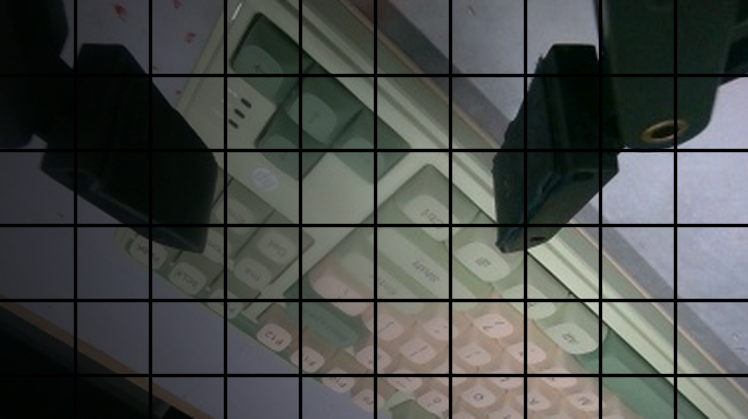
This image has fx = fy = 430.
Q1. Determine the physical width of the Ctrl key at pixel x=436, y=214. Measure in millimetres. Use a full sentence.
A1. The breadth of the Ctrl key at pixel x=436, y=214 is about 23 millimeters.

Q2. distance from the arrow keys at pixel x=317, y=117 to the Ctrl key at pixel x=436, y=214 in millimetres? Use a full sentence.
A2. The actual distance between the arrow keys at pixel x=317, y=117 and the Ctrl key at pixel x=436, y=214 is close to 47 millimeters.

